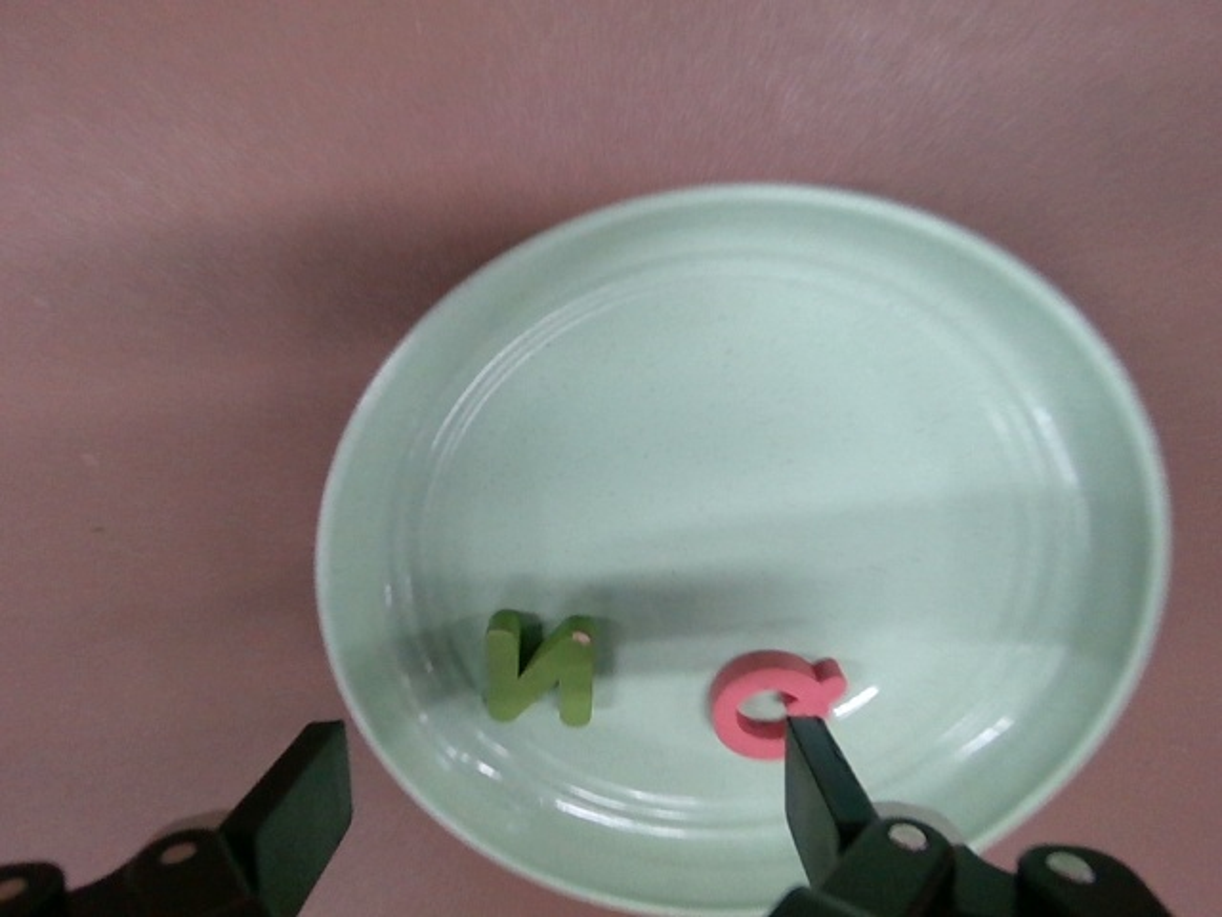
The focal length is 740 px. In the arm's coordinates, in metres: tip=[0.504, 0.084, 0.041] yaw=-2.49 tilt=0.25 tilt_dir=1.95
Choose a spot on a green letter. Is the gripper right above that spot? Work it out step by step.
Green letter: at (543, 667)
Spot straight below the gripper: (581, 646)
Offset right in the picture ≈ -0.010 m
Offset up in the picture ≈ -0.007 m
Picture right, in the arm's axes = (cos(yaw), sin(yaw)) = (cos(-2.49), sin(-2.49)) = (-0.795, -0.606)
Picture up, in the arm's axes = (-sin(yaw), cos(yaw)) = (0.606, -0.795)
Move = offset right * picture right + offset up * picture up = -0.010 * (-0.795, -0.606) + (-0.007) * (0.606, -0.795) = (0.004, 0.012) m
New position = tip + move = (0.504, 0.084) + (0.004, 0.012) = (0.508, 0.096) m
Length of the move = sqrt(0.004^2 + 0.012^2) = 0.013 m
Lined up (within 0.02 m)? 0.013 < 0.02, so yes
